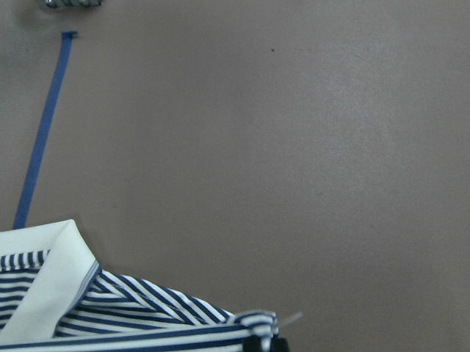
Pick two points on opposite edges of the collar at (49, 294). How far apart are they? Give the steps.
Physical size: about 7.7 cm
Edges: (49, 224), (49, 337)
Size in pixels = 337 - 224 = 113 px
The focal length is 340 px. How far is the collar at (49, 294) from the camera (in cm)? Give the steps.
Depth = focal length * physical size / size in pixels = 340 * 7.7 / 113 = 23.2 cm
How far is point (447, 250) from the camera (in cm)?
22.0
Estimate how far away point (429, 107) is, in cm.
25.2
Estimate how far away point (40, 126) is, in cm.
28.2
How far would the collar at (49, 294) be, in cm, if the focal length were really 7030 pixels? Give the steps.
Depth = focal length * physical size / size in pixels = 7030 * 7.7 / 113 = 479.0 cm
